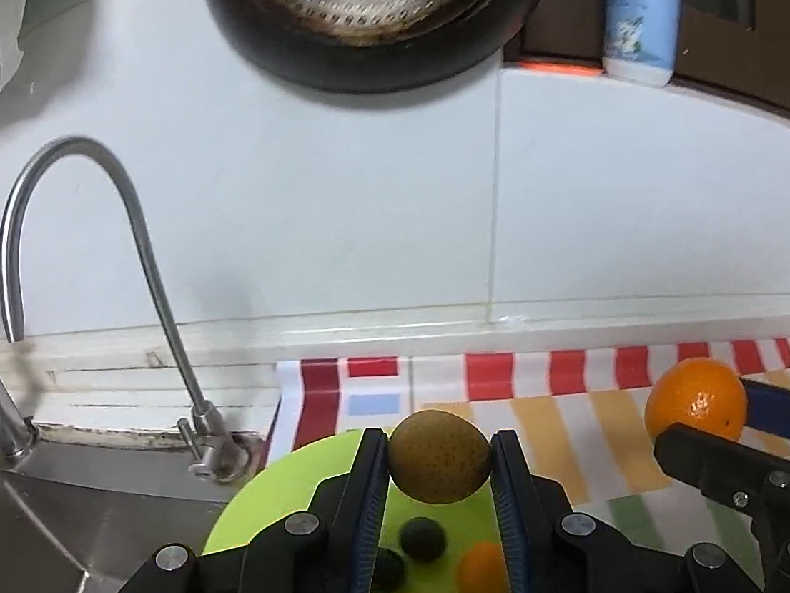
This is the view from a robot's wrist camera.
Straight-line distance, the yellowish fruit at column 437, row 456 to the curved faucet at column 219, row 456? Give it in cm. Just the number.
24
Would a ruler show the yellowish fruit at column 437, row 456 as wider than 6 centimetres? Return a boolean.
False
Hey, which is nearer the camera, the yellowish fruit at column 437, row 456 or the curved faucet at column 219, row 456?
yellowish fruit
